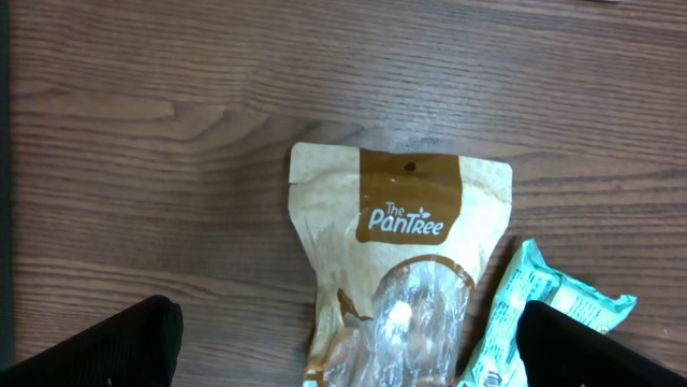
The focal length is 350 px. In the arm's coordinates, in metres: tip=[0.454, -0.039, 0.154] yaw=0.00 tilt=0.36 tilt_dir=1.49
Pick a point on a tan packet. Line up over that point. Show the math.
Tan packet: at (399, 215)
Going straight down, the gripper lands at: (337, 231)
Offset right in the image: about 0.039 m
Offset up in the image: about 0.009 m
Image right, in the arm's axes = (cos(yaw), sin(yaw)) = (cos(0.00), sin(0.00)) = (1.000, 0.000)
Image up, in the arm's axes = (-sin(yaw), cos(yaw)) = (0.000, 1.000)
Move = offset right * image right + offset up * image up = 0.039 * (1.000, 0.000) + 0.009 * (0.000, 1.000) = (0.039, 0.009) m
New position = tip + move = (0.454, -0.039) + (0.039, 0.009) = (0.493, -0.030) m
Distance to move = sqrt(0.039^2 + 0.009^2) = 0.040 m
Already lined up (within 0.02 m)? 0.040 >= 0.02, so no
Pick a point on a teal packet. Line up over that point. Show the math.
Teal packet: at (532, 281)
Going straight down, the gripper lands at: (337, 231)
Offset right in the image: about 0.131 m
Offset up in the image: about -0.037 m
Image right, in the arm's axes = (cos(yaw), sin(yaw)) = (cos(0.00), sin(0.00)) = (1.000, 0.000)
Image up, in the arm's axes = (-sin(yaw), cos(yaw)) = (0.000, 1.000)
Move = offset right * image right + offset up * image up = 0.131 * (1.000, 0.000) + (-0.037) * (0.000, 1.000) = (0.131, -0.037) m
New position = tip + move = (0.454, -0.039) + (0.131, -0.037) = (0.585, -0.076) m
Distance to move = sqrt(0.131^2 + (-0.037)^2) = 0.136 m
Already lined up (within 0.02 m)? 0.136 >= 0.02, so no
